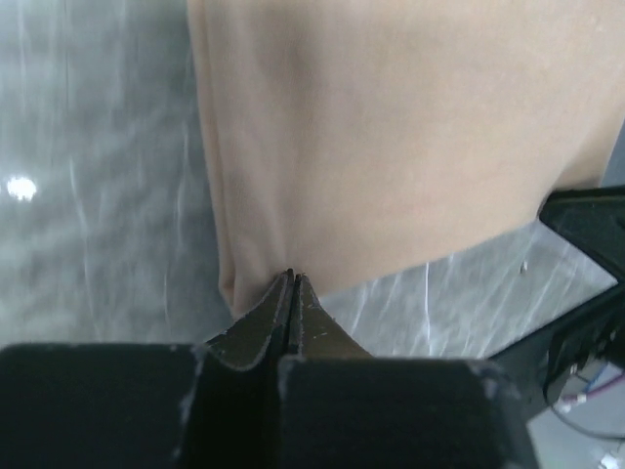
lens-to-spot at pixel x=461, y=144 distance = 16.9cm.
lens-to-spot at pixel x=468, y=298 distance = 23.9cm.
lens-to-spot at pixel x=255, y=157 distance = 12.6cm.
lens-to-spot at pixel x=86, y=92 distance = 10.2cm.
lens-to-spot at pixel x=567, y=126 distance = 19.9cm.
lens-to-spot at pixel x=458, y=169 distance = 17.5cm.
